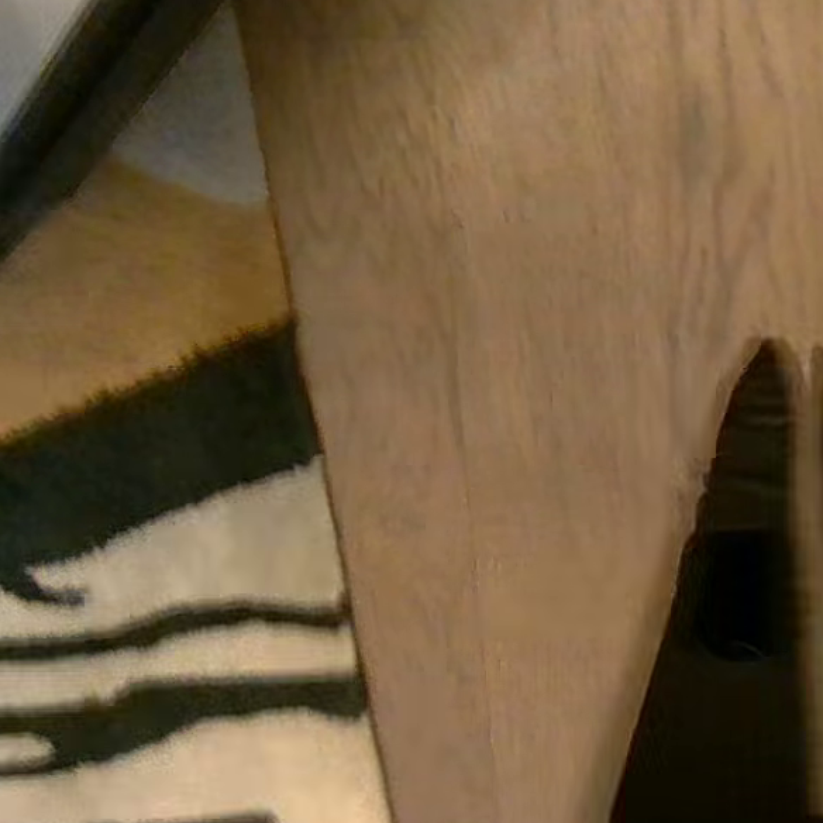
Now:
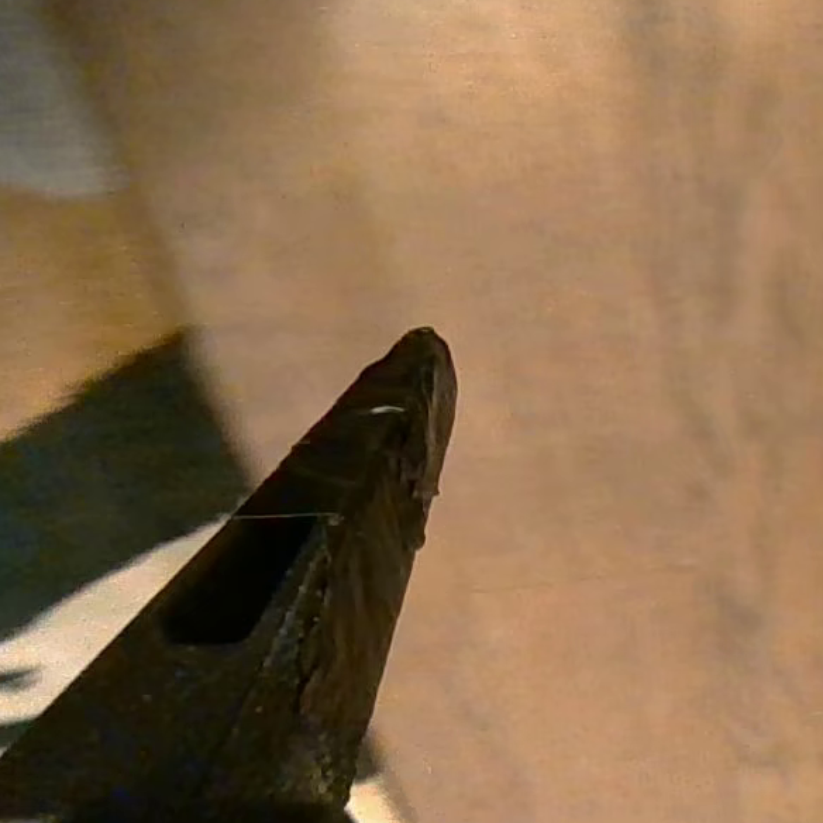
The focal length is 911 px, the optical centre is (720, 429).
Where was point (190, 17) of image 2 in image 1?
[357, 88]
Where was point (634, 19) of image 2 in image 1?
[679, 135]
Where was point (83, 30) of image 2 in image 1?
[275, 85]
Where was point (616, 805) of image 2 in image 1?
[564, 765]
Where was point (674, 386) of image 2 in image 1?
[667, 407]
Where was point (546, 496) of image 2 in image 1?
[553, 484]
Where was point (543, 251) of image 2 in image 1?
[585, 291]
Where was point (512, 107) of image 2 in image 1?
[581, 184]
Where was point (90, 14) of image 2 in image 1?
[283, 75]
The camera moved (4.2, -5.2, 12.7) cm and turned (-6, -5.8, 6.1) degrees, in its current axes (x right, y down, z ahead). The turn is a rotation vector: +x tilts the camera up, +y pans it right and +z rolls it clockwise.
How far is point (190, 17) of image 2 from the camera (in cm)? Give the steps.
Same point in image 1: (357, 88)
Lens distortion: small
Corrected for the turn = (357, 88) rotated by (6, 5.8, -6.1) degrees = (408, 26)
Parallax in x = 408 - 190 = 218 px
Pixels from centre = 408 - 720 = -312 px
Depth = (focal length × move right - pixels from centre × move ahead) / parallax = (911 × 4.2 - (-312) × 12.7) / 218 = (3826.2 - (-3962.4)) / 218 = 7788.6 / 218 = 35.7 cm
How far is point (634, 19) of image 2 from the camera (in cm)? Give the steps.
Same point in image 1: (679, 135)
Lens distortion: small
Corrected for the turn = (679, 135) rotated by (6, 5.8, -6.1) degrees = (734, 27)
Parallax in x = 734 - 634 = 100 px
Pixels from centre = 734 - 720 = 14 px
Depth = (focal length × move right - pixels from centre × move ahead) / parallax = (911 × 4.2 - 14 × 12.7) / 100 = (3826.2 - 177.8) / 100 = 3648.4 / 100 = 36.5 cm
